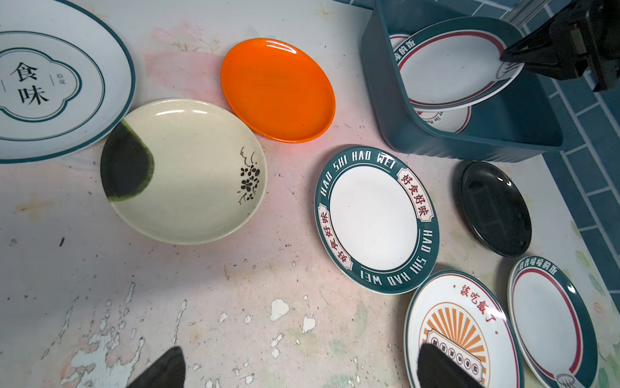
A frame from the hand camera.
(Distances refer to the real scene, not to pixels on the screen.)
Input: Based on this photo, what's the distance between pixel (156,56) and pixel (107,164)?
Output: That's roughly 5.9 inches.
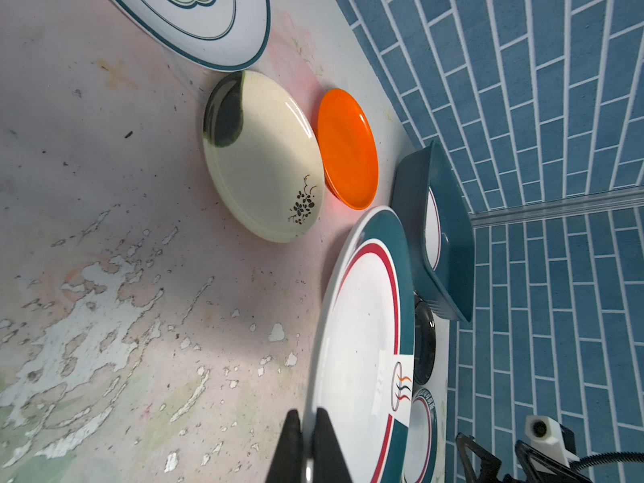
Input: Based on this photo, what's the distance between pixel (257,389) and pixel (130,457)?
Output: That's roughly 4.2 inches.
